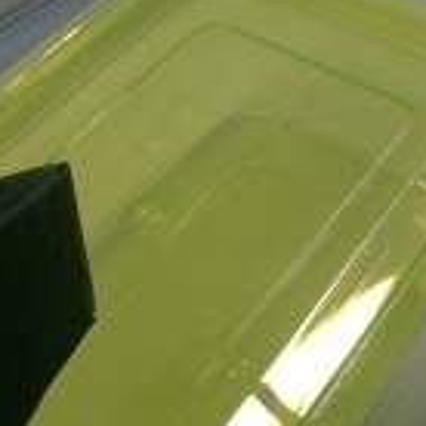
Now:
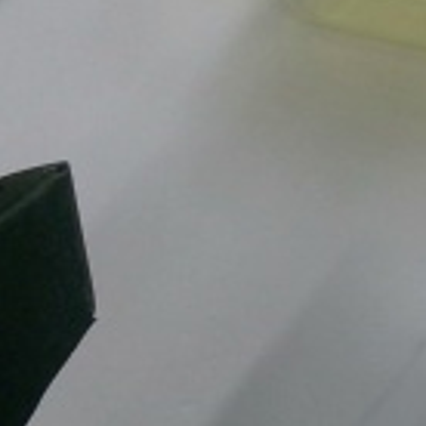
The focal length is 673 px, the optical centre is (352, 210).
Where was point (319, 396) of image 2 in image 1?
[393, 412]
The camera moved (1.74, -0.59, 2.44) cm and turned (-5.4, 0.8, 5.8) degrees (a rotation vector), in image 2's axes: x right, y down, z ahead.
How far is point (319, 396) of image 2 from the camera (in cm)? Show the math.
In image 1: (393, 412)
Lens distortion: small
Corrected for the turn = (393, 412) rotated by (5.4, -0.8, -5.8) degrees = (399, 340)
Disparity in x = 399 - 319 = 80 px
Pixels from centre = 399 - 352 = 47 px
Depth = (focal length * move right - pixels from centre * move ahead) / disparity = (673 * 1.74 - 47 * 2.44) / 80 = (1171.02 - 114.68) / 80 = 1056.34 / 80 = 13.2 cm
